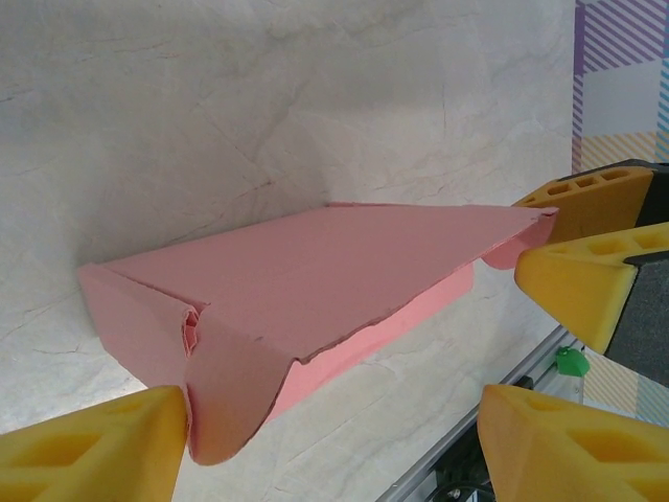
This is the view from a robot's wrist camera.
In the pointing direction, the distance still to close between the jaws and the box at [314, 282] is 5 cm.
